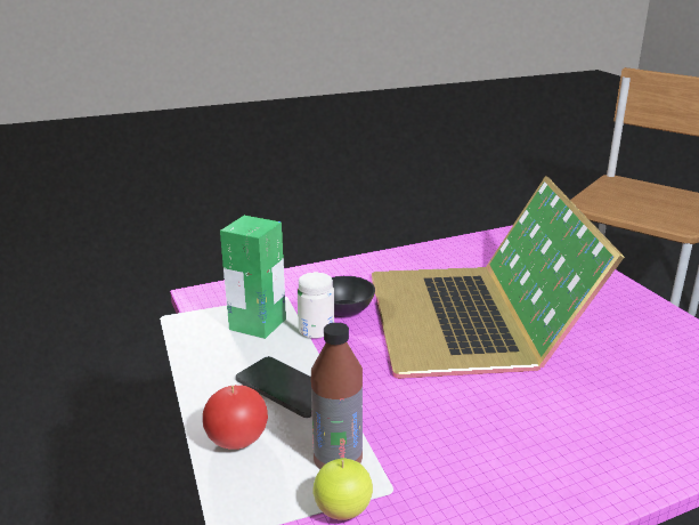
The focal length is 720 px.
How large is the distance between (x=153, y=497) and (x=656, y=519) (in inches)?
52.65

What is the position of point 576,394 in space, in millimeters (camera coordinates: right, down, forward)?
(336, 196, 1058)

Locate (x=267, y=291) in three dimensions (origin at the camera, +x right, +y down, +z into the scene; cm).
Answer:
(-13.2, 4.7, 117.7)

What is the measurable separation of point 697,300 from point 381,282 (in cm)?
173.2

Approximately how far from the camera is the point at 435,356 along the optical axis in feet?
3.707

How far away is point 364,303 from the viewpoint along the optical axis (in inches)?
48.63

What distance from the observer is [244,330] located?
1212mm

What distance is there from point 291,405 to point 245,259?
253 mm

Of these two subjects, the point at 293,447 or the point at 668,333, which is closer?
the point at 293,447

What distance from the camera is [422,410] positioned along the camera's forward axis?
40.50 inches

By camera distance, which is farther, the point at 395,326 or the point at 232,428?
the point at 395,326

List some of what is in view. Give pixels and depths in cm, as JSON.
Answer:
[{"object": "jar", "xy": [315, 304], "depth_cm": 116.5}, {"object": "box", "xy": [253, 275], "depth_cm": 115.5}, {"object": "phone", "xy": [279, 385], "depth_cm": 107.2}, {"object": "bowl", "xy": [351, 293], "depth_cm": 131.3}]

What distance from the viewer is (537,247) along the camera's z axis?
1257 millimetres

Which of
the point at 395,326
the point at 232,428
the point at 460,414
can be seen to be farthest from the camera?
the point at 395,326

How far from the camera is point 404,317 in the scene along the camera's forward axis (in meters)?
1.238

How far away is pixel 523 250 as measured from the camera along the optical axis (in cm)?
129.7

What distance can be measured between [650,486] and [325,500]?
40.8 cm

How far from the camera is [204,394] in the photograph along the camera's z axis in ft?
3.503
